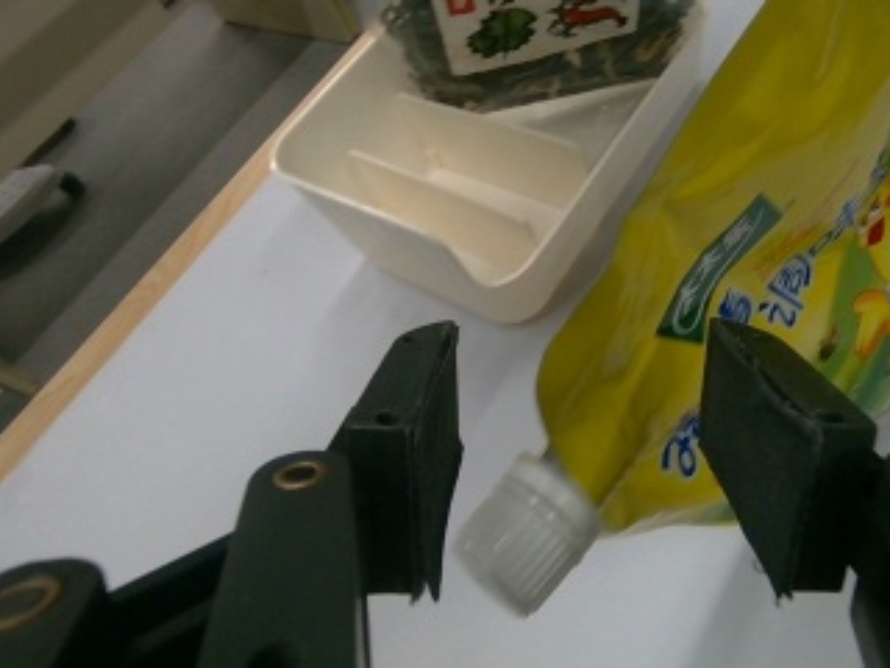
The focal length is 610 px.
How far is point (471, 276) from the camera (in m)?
0.274
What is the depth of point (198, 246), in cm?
45.1
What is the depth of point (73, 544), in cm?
32.7
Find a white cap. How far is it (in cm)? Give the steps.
Pixel: (529, 533)
Edge pixels: (484, 586), (571, 482)
Span in the image = sqrt((571 - 484)**2 + (586 - 482)**2) = 136 px
Physical span ~ 2.2 cm
Depth = focal length * physical span / span in the image = 610 * 2.2 / 136 = 9.9 cm
